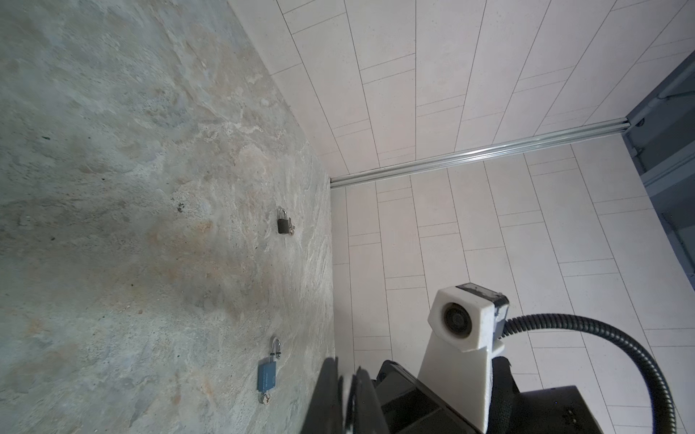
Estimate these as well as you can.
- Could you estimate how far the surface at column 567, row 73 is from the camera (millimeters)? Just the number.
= 603
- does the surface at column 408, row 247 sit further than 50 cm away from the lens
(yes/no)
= yes
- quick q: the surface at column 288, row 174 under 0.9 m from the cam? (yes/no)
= yes
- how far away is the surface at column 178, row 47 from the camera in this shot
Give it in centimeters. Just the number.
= 31.0
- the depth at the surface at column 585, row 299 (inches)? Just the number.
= 26.3
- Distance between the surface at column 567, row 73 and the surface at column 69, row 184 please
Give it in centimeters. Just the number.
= 94.5
